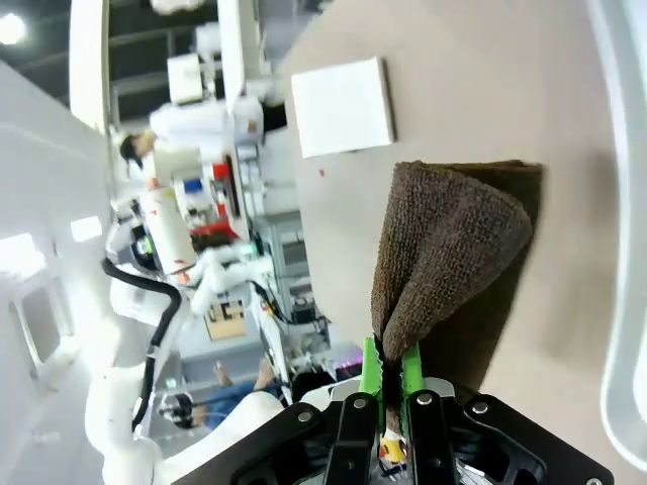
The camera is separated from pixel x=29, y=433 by 165.6 cm.
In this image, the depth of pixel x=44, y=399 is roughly 202.9 cm.
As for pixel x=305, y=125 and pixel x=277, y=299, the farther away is pixel x=277, y=299.
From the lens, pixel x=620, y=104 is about 13.5 cm away.
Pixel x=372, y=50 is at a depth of 41.0 cm.
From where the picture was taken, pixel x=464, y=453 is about 9.2 cm away.
